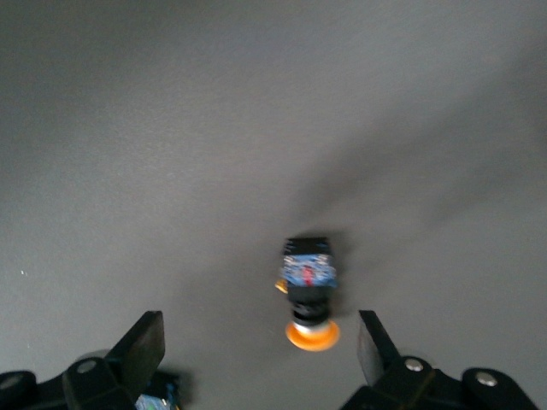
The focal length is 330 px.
Query: how far is it the orange-capped switch at x=309, y=295 to the point at x=302, y=78
[cm]
Result: 14.6
